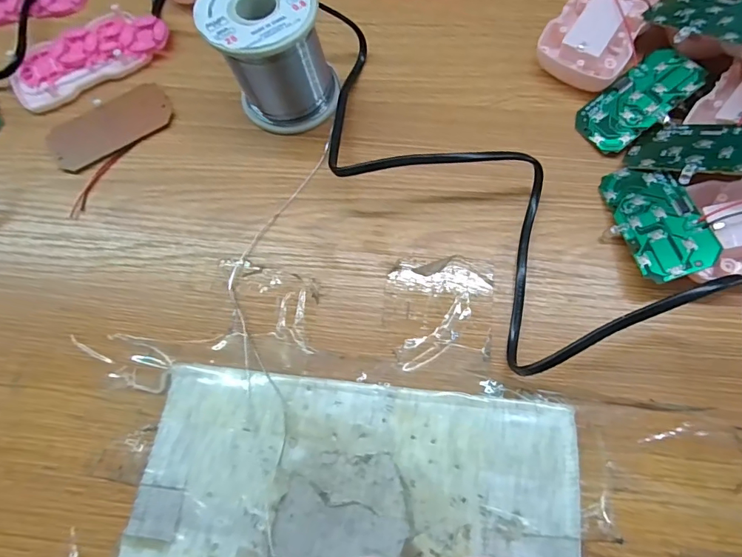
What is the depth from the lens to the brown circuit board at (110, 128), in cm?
28.4
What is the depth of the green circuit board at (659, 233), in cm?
23.7
